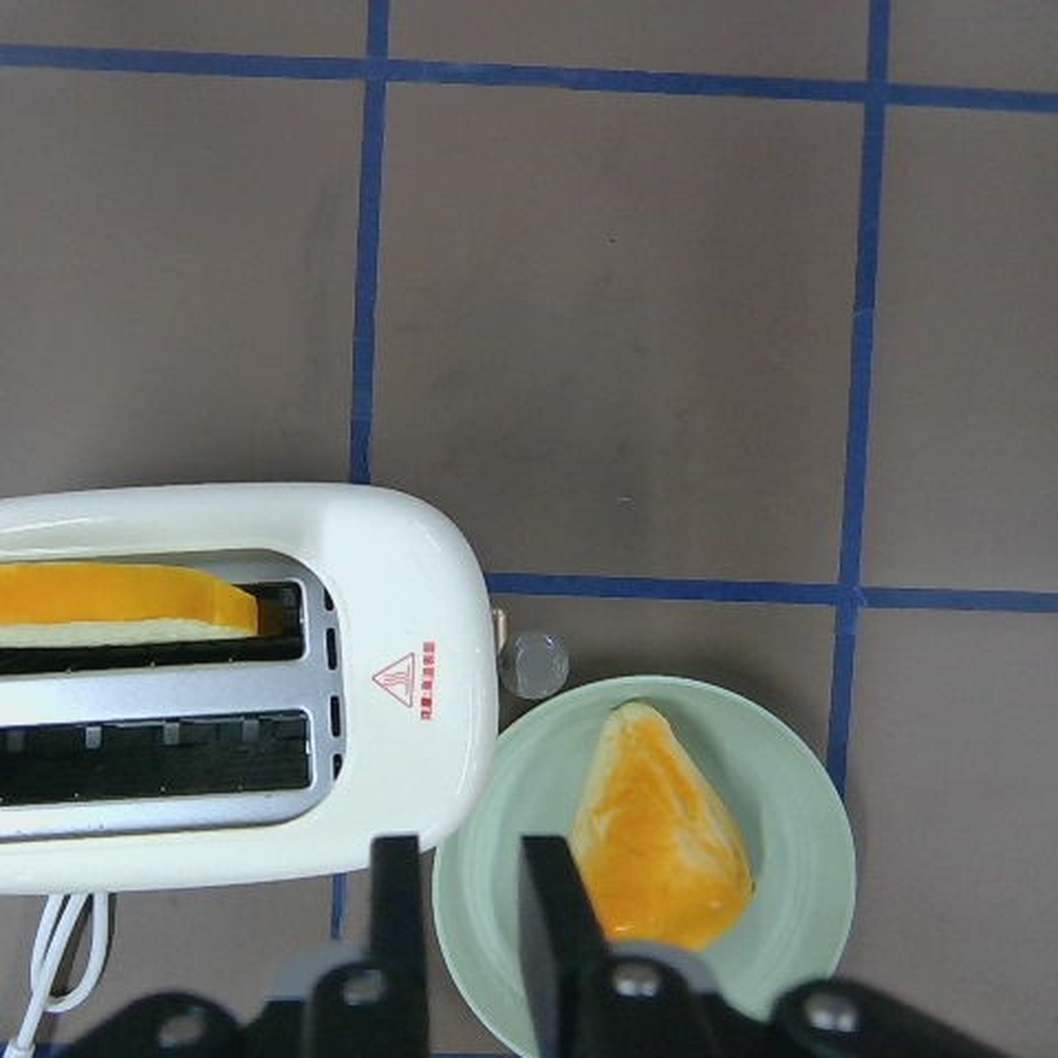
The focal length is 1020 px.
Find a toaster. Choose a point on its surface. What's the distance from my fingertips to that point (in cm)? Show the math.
Where the fingertips would meet: at (470, 905), depth ≈ 16.0 cm
Toaster: at (219, 761), depth ≈ 35.2 cm
Ahead = object depth - fingertip depth = 35.2 - 16.0 = 19.2 cm
Right of the fingertips ≈ -7.4 cm
Down from the fingertips ≈ 2.3 cm
Distance = √(ahead² + right² + down²) = √(19.2² + (-7.4)² + 2.3²) = 20.7 cm
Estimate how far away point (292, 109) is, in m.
0.482
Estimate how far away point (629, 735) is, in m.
0.471
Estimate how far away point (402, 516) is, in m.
0.336
